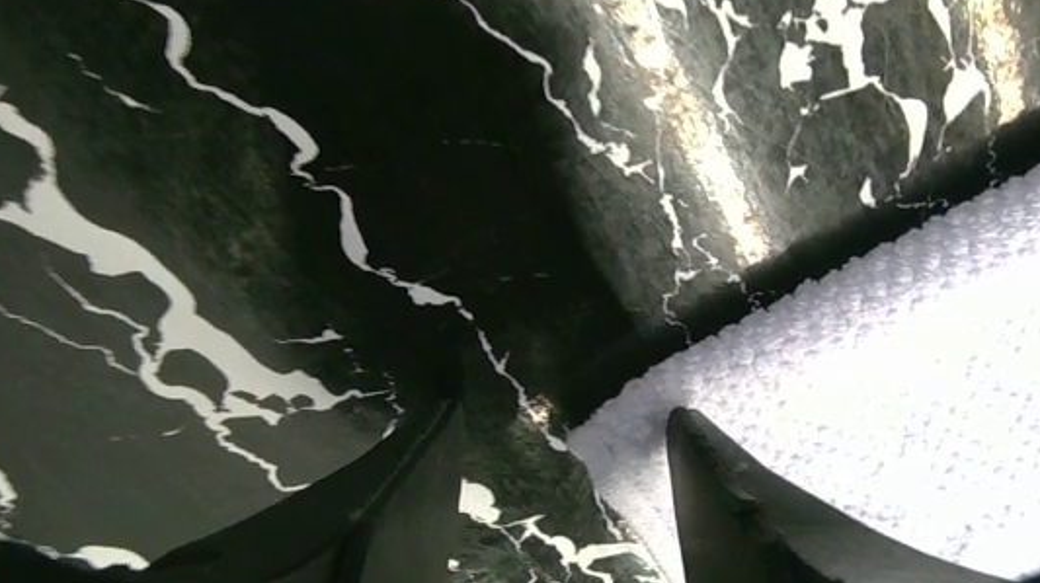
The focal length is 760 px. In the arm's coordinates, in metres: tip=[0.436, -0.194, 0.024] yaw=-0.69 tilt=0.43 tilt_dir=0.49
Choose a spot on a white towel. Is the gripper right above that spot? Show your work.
White towel: pixel (982, 387)
Going straight down, the gripper lands at: (557, 396)
Gap right in the image ~ 0.092 m
Gap up in the image ~ 0.000 m
Image right, in the arm's axes = (cos(yaw), sin(yaw)) = (cos(-0.69), sin(-0.69)) = (0.771, -0.637)
Image up, in the arm's axes = (-sin(yaw), cos(yaw)) = (0.637, 0.771)
Move = gap right * image right + gap up * image up = 0.092 * (0.771, -0.637) + 0.000 * (0.637, 0.771) = (0.071, -0.059) m
Target = tip + move = (0.436, -0.194) + (0.071, -0.059) = (0.507, -0.253) m
Length of the move = sqrt(0.071**2 + (-0.059)**2) = 0.092 m
Lined up (within 0.02 m)? 0.092 >= 0.02, so no
